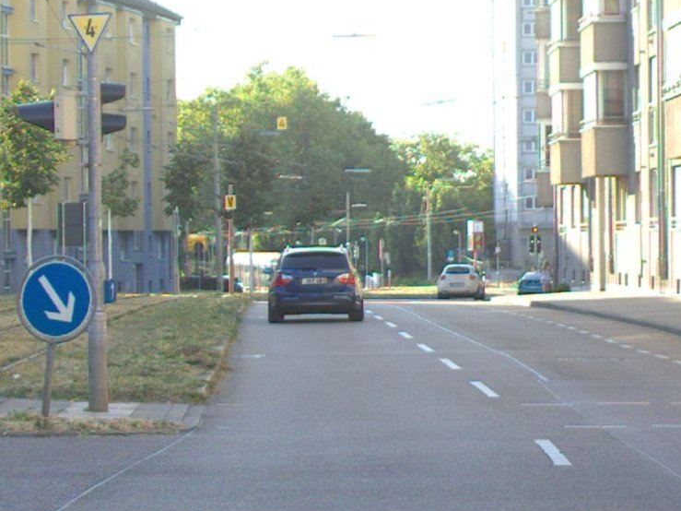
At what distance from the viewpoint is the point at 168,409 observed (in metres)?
27.5

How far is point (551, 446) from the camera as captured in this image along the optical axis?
23116mm

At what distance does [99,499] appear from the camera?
18039 millimetres

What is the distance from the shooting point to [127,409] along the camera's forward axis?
27.1 metres

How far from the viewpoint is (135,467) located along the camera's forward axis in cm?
2057

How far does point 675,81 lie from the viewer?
77.6 meters
